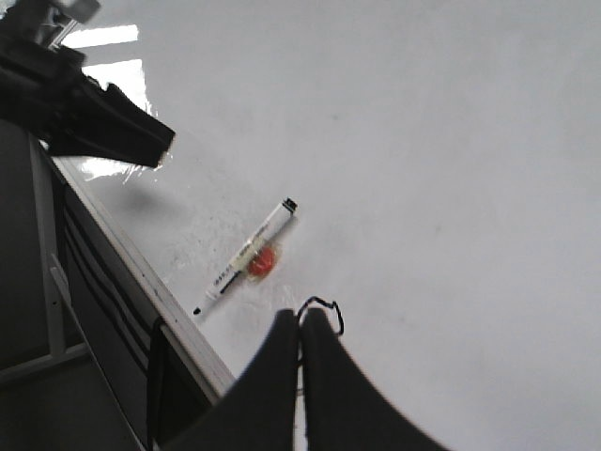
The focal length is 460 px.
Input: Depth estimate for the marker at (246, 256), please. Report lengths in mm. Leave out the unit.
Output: 443
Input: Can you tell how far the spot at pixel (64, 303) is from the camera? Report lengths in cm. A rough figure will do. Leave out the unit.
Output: 118
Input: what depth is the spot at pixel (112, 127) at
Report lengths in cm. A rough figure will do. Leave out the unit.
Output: 34
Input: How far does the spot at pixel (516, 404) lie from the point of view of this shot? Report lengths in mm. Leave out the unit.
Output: 289
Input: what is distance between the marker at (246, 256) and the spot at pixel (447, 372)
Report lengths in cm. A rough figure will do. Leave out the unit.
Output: 21
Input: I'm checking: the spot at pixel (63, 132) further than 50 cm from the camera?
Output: no
